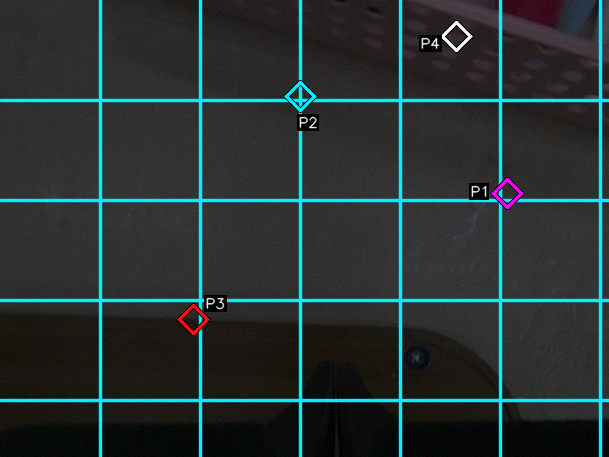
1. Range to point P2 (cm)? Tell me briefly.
Depth: 24.8 cm.
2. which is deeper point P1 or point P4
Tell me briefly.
Point P1.
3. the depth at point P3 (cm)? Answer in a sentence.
That's 24.6 cm.
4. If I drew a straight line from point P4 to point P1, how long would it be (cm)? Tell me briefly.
8.1 cm
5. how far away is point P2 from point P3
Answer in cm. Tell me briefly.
roughly 11.2 cm
